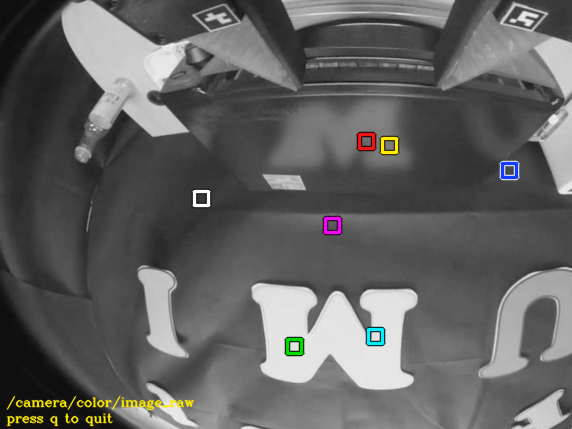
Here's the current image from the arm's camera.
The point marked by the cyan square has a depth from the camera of 451 millimeters.
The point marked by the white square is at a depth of 636 millimeters.
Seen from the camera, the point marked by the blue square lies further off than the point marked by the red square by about 190 millimeters.
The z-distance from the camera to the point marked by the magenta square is 516 millimeters.
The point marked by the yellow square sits 206 millimeters from the camera.
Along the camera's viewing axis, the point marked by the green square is 504 millimeters out.
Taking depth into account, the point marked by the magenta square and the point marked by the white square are 338 millimeters apart.
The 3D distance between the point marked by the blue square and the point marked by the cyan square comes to 503 millimeters.
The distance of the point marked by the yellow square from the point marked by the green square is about 510 millimeters.
